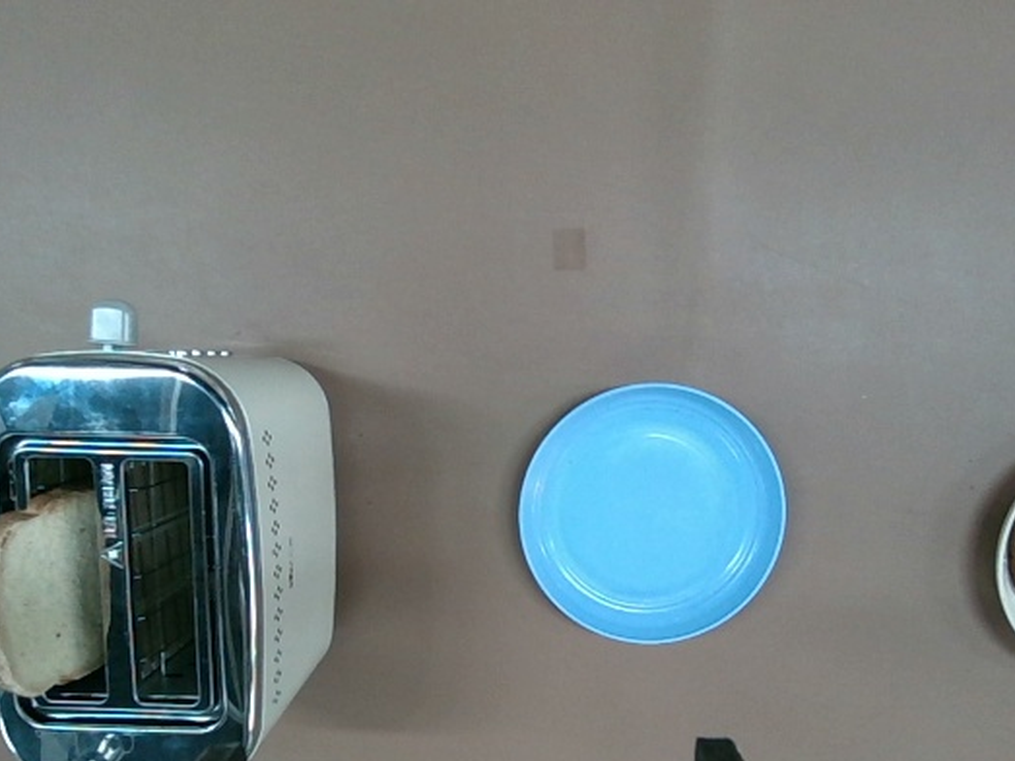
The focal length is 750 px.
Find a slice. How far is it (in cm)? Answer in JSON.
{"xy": [33, 581], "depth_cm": 38.4}
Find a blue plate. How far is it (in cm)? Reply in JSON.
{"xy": [654, 494], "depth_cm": 57.4}
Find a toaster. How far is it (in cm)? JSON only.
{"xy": [200, 447], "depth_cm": 39.5}
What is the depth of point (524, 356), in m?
0.564
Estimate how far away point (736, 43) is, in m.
0.528
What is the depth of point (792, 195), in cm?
54.4
